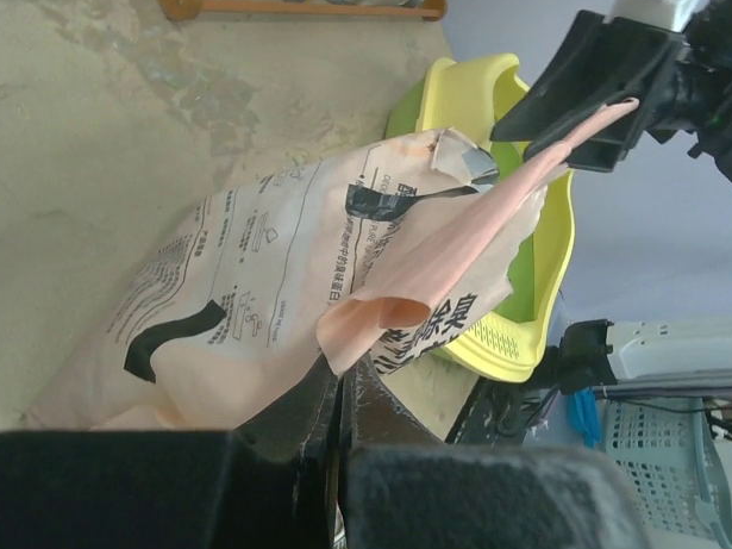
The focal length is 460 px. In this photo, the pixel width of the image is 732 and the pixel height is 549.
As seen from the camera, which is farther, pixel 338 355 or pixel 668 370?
pixel 668 370

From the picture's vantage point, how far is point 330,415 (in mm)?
92

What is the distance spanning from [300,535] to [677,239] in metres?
0.895

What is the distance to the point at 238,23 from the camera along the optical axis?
0.429 metres

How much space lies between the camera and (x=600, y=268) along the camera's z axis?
0.862 m

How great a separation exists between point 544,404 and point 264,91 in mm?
607

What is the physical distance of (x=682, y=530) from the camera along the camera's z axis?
89.6 cm

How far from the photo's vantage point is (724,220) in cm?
72.2

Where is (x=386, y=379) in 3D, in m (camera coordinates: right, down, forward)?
(0.021, 0.109, 0.484)

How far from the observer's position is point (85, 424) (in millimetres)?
222

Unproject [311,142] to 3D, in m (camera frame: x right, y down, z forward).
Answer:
(-0.056, -0.135, 0.473)

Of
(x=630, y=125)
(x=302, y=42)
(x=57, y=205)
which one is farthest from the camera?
(x=302, y=42)

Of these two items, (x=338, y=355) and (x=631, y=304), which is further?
(x=631, y=304)

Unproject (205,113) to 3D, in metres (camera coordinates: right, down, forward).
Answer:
(-0.132, -0.132, 0.382)

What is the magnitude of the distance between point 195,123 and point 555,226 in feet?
1.543

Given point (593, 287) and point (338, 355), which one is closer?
point (338, 355)

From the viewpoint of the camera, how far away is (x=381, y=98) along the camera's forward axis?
0.588 meters

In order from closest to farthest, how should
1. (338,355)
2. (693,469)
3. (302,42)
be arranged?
(338,355), (302,42), (693,469)

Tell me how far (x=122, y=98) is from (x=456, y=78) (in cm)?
33.4

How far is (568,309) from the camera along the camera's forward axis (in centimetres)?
93.6

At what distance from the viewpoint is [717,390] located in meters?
0.823

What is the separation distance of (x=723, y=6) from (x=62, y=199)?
0.488m

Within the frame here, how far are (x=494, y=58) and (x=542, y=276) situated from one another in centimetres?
28.0
